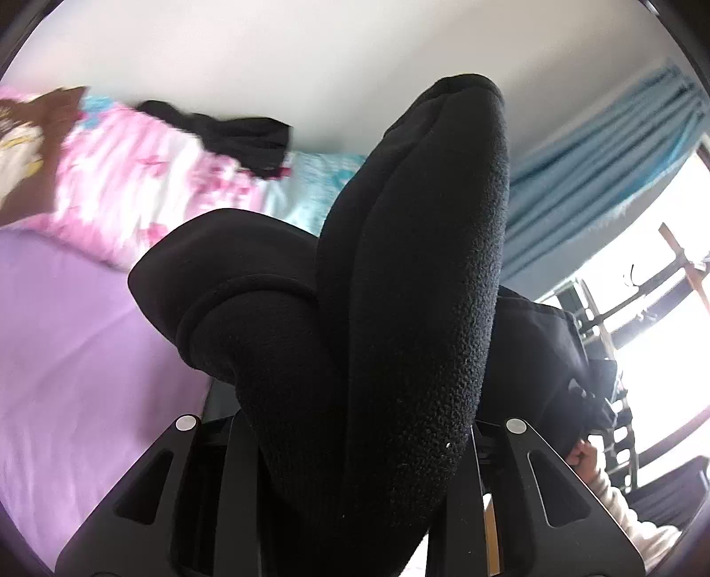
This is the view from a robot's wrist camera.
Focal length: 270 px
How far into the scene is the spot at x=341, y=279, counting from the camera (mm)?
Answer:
Looks like 82 millimeters.
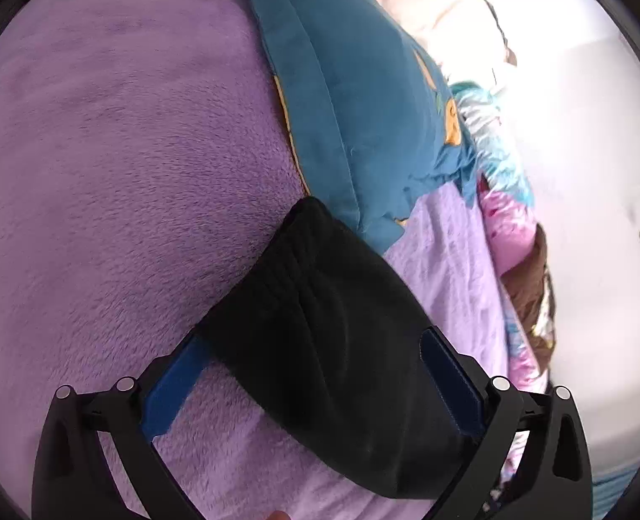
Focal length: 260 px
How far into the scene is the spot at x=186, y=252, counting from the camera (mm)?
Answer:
Looks like 121 millimeters.
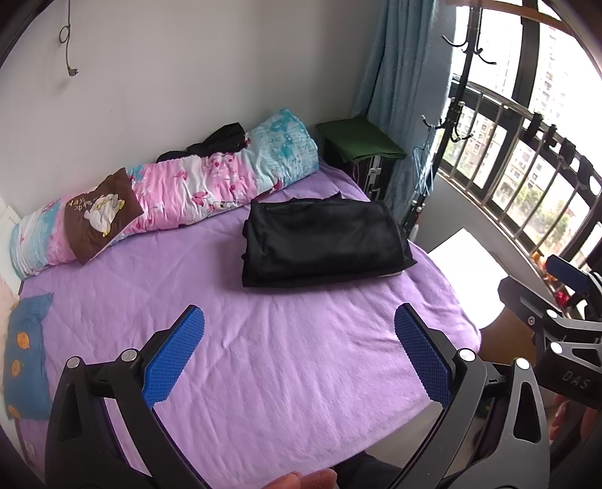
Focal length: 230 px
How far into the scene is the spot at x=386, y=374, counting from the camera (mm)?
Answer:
Looks like 556 millimeters.
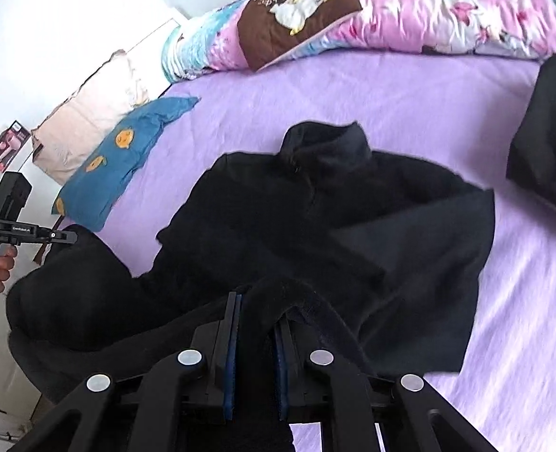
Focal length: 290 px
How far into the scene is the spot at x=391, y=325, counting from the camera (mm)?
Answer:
Looks like 285 millimeters.
